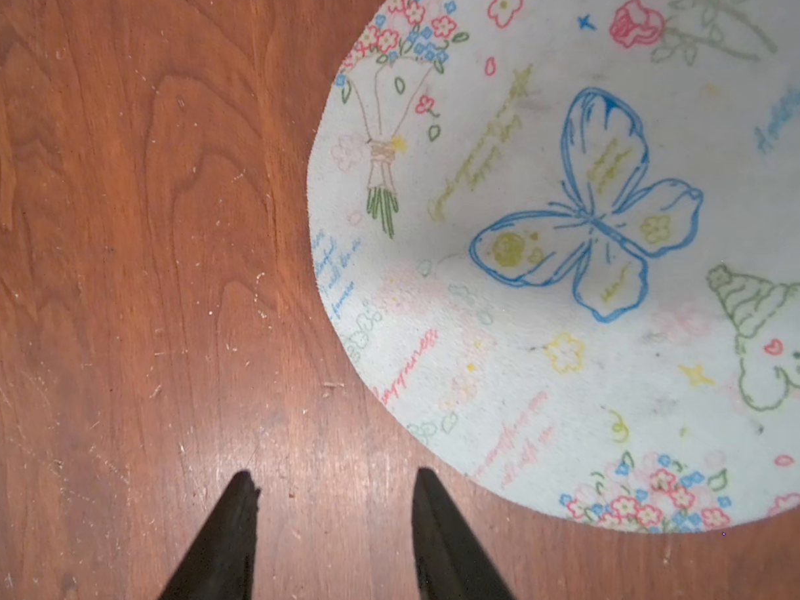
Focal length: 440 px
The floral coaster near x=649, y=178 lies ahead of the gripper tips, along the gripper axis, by 5.9 centimeters.
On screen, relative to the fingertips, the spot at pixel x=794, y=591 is lower.
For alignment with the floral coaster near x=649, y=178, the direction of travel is right.
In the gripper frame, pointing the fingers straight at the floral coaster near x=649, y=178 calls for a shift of 8.8 centimeters to the right and 4.8 centimeters up.
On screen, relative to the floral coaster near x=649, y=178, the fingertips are lower.
